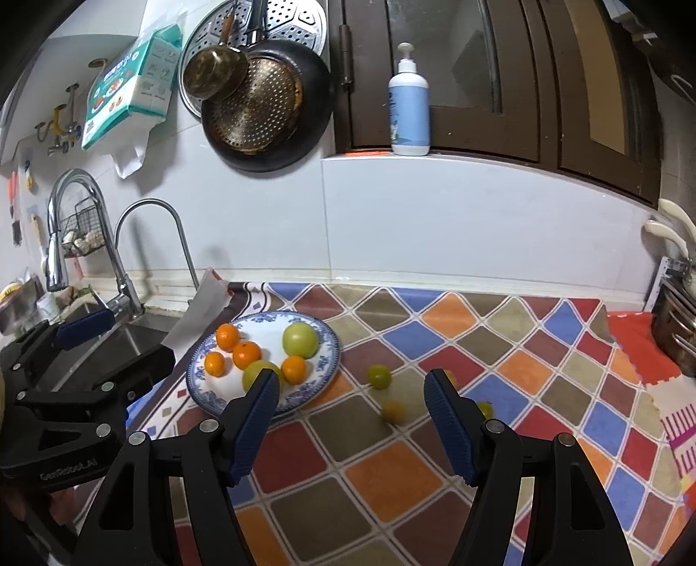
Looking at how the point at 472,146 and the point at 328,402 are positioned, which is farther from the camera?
the point at 472,146

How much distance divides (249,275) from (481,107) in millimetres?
521

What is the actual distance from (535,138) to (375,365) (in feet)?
1.502

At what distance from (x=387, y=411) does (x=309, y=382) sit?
9.9cm

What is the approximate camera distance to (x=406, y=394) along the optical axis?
0.952ft

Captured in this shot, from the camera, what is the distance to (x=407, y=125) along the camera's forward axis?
316 millimetres

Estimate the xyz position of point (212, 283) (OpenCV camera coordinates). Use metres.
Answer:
(-0.248, -0.029, 0.431)

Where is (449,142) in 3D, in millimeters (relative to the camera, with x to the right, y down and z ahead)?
(159, -258, 365)

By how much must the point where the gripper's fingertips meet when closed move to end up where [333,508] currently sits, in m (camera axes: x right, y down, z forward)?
(-0.017, 0.143, 0.049)

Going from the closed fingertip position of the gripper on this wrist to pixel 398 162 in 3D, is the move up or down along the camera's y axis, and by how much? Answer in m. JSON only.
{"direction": "up", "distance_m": 0.231}

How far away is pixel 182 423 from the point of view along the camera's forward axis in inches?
9.77

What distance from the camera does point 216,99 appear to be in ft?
0.907

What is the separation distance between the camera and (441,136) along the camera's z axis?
0.363m

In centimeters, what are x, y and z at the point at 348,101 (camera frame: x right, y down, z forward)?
(-0.7, -32.9, 35.8)

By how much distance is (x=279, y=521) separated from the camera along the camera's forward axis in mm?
165

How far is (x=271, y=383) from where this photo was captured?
106mm

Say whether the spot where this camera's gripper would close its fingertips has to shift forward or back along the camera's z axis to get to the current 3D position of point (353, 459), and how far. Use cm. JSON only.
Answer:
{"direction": "forward", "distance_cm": 9.4}

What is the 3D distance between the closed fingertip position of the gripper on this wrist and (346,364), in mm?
215

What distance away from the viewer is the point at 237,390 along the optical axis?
0.297 m

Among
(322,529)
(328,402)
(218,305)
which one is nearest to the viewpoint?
(322,529)

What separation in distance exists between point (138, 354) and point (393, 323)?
487mm

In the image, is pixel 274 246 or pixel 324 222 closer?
pixel 324 222

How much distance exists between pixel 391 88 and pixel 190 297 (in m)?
0.557

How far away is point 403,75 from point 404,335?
38.6 centimetres

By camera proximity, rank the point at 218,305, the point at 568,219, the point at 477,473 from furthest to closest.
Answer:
the point at 218,305 > the point at 568,219 > the point at 477,473

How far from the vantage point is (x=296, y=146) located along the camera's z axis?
0.331 meters

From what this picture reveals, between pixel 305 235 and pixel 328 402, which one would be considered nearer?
pixel 328 402
